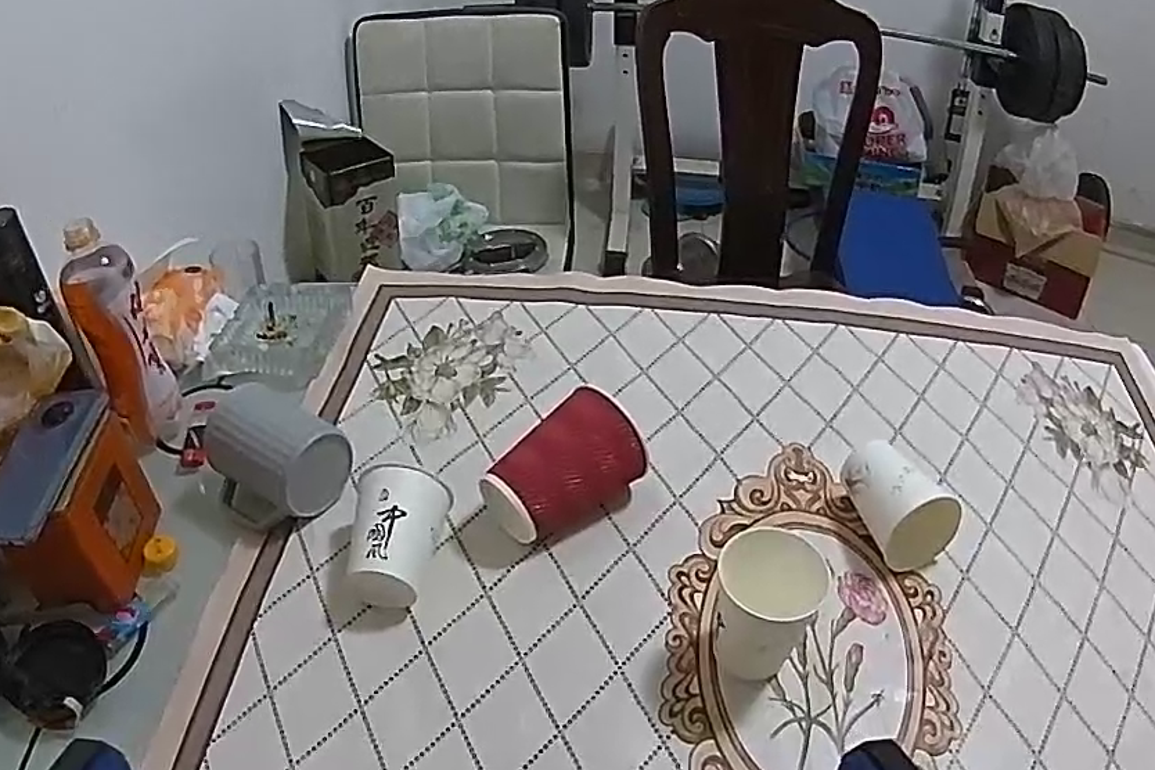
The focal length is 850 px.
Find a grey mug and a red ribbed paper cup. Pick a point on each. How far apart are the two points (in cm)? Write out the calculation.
Grey mug: pixel (280, 456), depth: about 66.5 cm
Red ribbed paper cup: pixel (564, 466), depth: about 64.5 cm
Offset across the image: about 22.3 cm
Depth offset = 66.5 - 64.5 = 2.0 cm
Distance = sqrt(offset across the image^2 + depth offset^2) = sqrt(22.3^2 + 2.0^2) = 22.4 cm
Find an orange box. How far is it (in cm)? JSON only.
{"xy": [79, 521], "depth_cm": 59.8}
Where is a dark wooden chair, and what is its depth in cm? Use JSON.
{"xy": [751, 126], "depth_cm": 132.6}
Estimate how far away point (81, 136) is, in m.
0.788
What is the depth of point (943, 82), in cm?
213.4
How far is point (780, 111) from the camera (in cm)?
130.1
